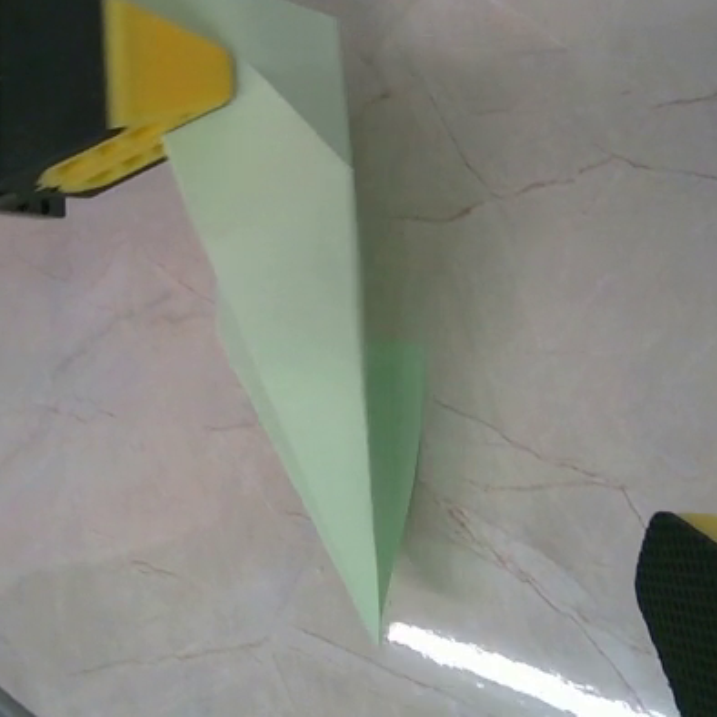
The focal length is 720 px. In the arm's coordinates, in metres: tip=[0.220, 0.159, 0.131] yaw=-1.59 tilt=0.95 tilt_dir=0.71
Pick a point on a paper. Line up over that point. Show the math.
Paper: at (261, 166)
Spot straight below the gripper: (623, 485)
Gap right in the image ≈ -0.070 m
Gap up in the image ≈ 0.088 m
Image right, in the arm's axes = (cos(yaw), sin(yaw)) = (cos(-1.59), sin(-1.59)) = (-0.019, -1.000)
Image up, in the arm's axes = (-sin(yaw), cos(yaw)) = (1.000, -0.019)
Move = gap right * image right + gap up * image up = -0.070 * (-0.019, -1.000) + 0.088 * (1.000, -0.019) = (0.089, 0.068) m
Target = tip + move = (0.220, 0.159) + (0.089, 0.068) = (0.309, 0.227) m
Length of the move = sqrt(0.089^2 + 0.068^2) = 0.112 m
Lined up before the move (within 0.02 m)? 0.112 >= 0.02, so no
